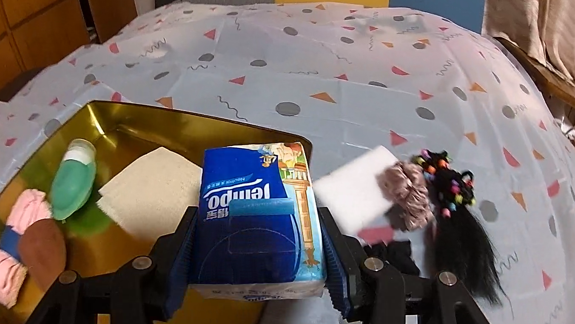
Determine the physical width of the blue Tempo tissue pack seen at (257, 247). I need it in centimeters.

roughly 5.0cm

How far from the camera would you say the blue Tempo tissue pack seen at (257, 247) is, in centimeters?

9.4cm.

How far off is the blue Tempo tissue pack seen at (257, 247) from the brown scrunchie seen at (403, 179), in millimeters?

approx 157mm

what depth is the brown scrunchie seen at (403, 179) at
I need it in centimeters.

Maybe 19.2cm.

